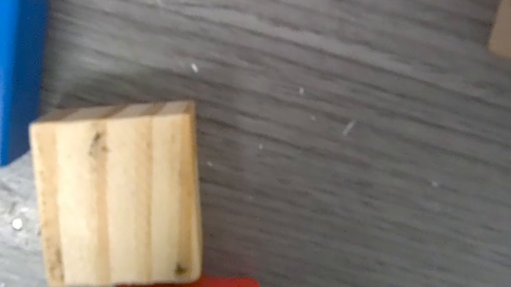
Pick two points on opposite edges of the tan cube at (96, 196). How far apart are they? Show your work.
Actual span: about 2.9 cm
Edge pixels: (38, 200), (198, 191)
Apparent span = sqrt((198 - 38)^2 + (200 - 191)^2) = 160 px
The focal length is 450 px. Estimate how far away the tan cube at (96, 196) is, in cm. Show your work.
Distance from the camera = focal length * actual span / apparent span = 450 * 2.9 / 160 = 8.2 cm
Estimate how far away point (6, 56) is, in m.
0.07
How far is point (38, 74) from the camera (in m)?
0.09
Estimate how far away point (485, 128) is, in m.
0.09
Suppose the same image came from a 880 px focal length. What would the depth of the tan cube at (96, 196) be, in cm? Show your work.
Distance from the camera = focal length * actual span / apparent span = 880 * 2.9 / 160 = 15.9 cm
